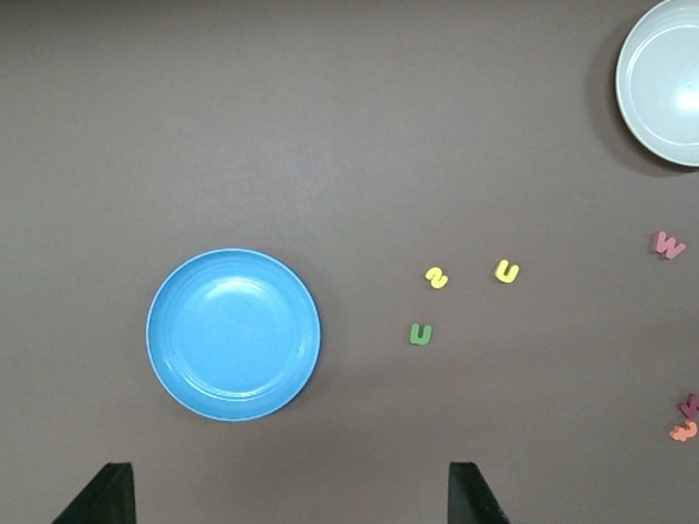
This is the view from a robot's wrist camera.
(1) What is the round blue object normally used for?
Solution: It is normally used for serving or holding food.
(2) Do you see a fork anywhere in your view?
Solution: No, there is no fork in view.
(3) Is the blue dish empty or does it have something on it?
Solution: Empty
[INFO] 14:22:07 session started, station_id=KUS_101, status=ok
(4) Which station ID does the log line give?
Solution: KUS_101
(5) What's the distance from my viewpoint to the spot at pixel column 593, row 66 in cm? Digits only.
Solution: 64.2
